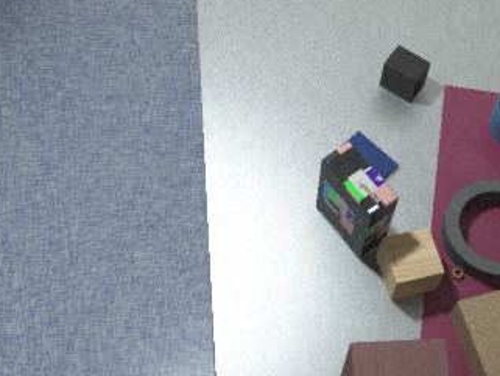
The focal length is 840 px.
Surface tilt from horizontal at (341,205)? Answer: 90 degrees
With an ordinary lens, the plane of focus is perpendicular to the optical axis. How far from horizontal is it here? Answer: 27 degrees
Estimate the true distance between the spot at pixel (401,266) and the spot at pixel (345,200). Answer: 8.1 cm
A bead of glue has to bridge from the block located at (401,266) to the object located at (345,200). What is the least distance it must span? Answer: 0.7 cm
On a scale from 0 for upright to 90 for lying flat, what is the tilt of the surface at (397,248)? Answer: 90 degrees
